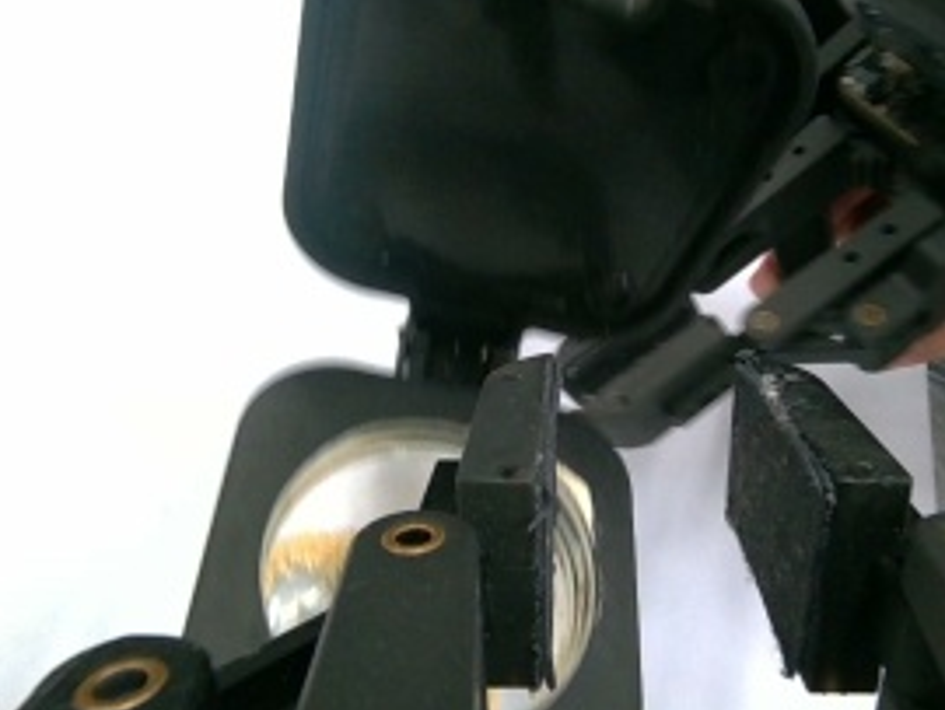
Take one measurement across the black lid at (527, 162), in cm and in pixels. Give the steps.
Actual size ≈ 7.6 cm
Edges: (288, 162), (768, 162)
Size in the image = 768 - 288 = 480 px
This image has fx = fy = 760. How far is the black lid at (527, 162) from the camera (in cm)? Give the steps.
Distance = focal length * actual size / size in the image = 760 * 7.6 / 480 = 12.0 cm
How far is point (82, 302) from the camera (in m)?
0.214
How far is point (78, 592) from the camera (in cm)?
17.9
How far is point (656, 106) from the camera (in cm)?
11.3
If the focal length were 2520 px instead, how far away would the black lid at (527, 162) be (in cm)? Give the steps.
Distance = focal length * actual size / size in the image = 2520 * 7.6 / 480 = 39.9 cm
